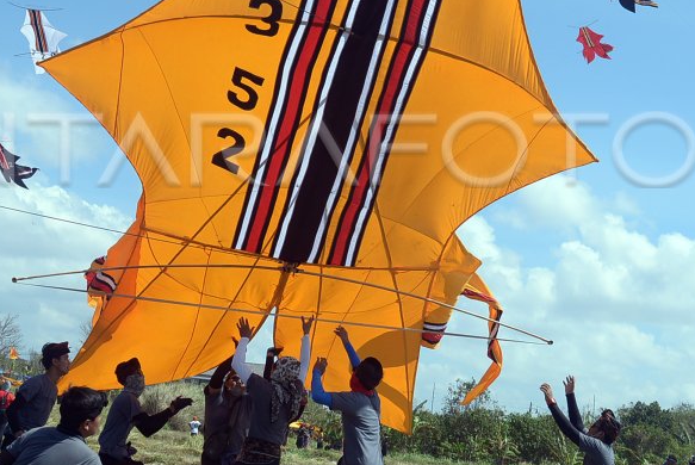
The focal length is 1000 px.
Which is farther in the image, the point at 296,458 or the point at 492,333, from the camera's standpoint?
the point at 296,458

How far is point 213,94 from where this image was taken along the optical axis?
10239 mm

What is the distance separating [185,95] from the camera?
10240 millimetres

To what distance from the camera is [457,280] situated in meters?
11.4

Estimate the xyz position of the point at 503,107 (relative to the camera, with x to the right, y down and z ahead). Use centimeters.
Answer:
(161, -130, 1043)

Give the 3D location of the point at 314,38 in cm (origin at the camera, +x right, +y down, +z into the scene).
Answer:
(-33, -195, 993)

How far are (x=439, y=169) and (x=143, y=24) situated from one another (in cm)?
351

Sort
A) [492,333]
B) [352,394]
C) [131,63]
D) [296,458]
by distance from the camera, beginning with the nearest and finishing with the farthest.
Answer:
[352,394] < [131,63] < [492,333] < [296,458]

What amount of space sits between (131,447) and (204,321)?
11.4 ft

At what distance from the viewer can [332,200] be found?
36.0 feet

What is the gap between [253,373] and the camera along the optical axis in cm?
841

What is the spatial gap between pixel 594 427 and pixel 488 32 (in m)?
3.86

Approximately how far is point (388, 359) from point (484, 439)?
28.9 meters

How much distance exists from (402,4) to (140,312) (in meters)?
4.67

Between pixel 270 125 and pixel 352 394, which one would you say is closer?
pixel 352 394

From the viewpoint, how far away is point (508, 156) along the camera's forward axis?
35.1ft

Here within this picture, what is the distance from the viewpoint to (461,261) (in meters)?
11.5

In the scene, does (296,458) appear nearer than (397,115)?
No

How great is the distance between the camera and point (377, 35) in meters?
9.95

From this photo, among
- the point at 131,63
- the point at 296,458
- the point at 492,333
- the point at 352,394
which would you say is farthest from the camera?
the point at 296,458

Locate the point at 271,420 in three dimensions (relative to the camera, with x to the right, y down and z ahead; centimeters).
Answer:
(-63, 152, 829)

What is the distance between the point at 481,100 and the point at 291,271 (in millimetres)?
3015

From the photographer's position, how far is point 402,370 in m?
12.1
